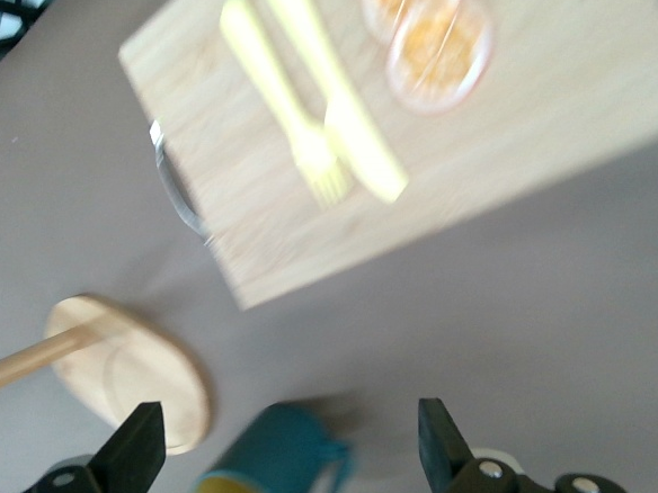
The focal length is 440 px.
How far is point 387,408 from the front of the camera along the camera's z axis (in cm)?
35.6

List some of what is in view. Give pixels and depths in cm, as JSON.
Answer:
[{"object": "cup", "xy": [270, 469], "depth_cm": 31.2}]

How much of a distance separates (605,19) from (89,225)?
0.451m

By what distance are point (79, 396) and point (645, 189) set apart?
582mm

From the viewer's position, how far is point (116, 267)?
435mm

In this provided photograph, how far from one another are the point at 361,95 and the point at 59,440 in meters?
0.572

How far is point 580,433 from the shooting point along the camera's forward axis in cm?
30.3

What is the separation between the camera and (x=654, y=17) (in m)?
0.228

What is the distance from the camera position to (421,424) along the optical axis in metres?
0.143

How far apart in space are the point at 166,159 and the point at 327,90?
16.7 centimetres

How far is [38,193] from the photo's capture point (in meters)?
0.453

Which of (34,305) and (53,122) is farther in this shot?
(34,305)

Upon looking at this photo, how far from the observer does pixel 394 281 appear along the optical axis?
0.328m

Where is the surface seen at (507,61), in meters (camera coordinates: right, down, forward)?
(0.104, -0.108, 0.255)

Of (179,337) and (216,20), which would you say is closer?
(216,20)

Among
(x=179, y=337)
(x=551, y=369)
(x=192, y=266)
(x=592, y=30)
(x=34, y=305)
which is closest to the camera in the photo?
(x=592, y=30)

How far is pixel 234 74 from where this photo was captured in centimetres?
31.8

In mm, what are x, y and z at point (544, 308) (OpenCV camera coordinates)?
(144, 42, 293)
